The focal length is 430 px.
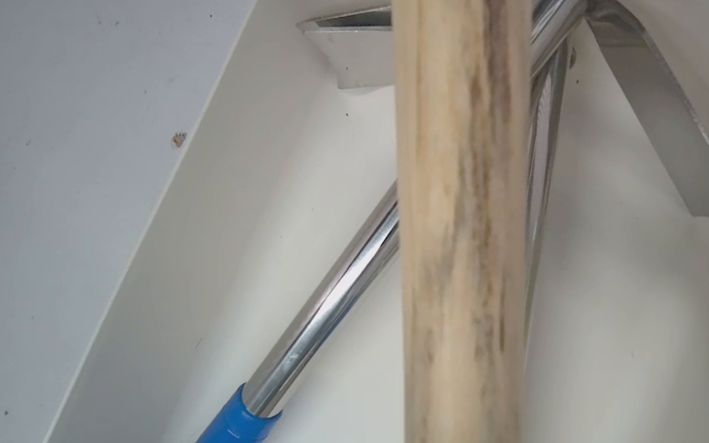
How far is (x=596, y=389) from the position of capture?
21.0 cm

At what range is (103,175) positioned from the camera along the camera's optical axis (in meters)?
0.333

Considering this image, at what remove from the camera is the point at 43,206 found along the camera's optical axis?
343mm

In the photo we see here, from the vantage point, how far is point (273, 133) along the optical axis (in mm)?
268

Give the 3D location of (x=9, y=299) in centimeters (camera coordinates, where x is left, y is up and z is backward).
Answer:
(23.1, -5.1, -33.7)

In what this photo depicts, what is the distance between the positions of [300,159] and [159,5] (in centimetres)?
16.4

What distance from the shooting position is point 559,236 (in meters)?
0.228

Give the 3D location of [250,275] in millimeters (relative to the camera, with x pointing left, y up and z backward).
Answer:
(62, -32, -283)

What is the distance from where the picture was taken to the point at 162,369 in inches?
10.30

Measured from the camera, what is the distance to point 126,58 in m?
0.347

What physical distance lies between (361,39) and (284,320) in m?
0.158

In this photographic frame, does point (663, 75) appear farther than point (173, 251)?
No

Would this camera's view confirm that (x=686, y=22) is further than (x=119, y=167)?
No

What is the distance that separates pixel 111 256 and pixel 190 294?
0.304 feet

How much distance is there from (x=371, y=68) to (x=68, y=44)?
0.247 m

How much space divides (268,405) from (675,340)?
8.45 inches

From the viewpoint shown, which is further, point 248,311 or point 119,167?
point 119,167

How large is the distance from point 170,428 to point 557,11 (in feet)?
0.974

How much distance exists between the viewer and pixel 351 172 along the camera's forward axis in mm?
275

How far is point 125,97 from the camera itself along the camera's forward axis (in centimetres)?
34.1

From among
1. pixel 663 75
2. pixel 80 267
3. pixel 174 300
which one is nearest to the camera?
pixel 663 75

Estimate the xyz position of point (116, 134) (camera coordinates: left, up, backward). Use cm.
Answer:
(16.2, 5.6, -33.6)

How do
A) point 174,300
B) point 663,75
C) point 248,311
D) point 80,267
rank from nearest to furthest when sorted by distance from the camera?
point 663,75 → point 174,300 → point 248,311 → point 80,267
